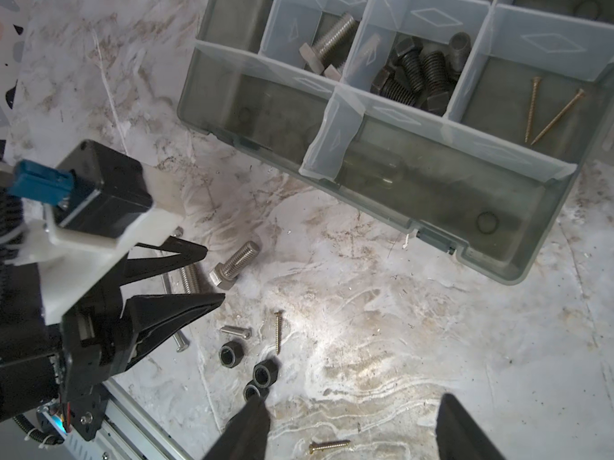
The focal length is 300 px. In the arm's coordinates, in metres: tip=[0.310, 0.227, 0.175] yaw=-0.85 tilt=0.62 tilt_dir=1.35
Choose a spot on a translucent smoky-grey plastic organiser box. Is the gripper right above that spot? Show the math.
Translucent smoky-grey plastic organiser box: at (511, 232)
Where the gripper would land: (425, 312)
Error right in the picture ≈ 0.060 m
Error up in the picture ≈ 0.058 m
Picture right, in the arm's axes = (cos(yaw), sin(yaw)) = (cos(-0.85), sin(-0.85)) = (0.660, -0.751)
Picture up, in the arm's axes = (-sin(yaw), cos(yaw)) = (0.751, 0.660)
Move = error right * picture right + error up * picture up = 0.060 * (0.660, -0.751) + 0.058 * (0.751, 0.660) = (0.083, -0.007) m
Target = tip + move = (0.310, 0.227) + (0.083, -0.007) = (0.393, 0.220) m
Length of the move = sqrt(0.083^2 + (-0.007)^2) = 0.083 m
Lined up (within 0.02 m)? 0.083 >= 0.02, so no
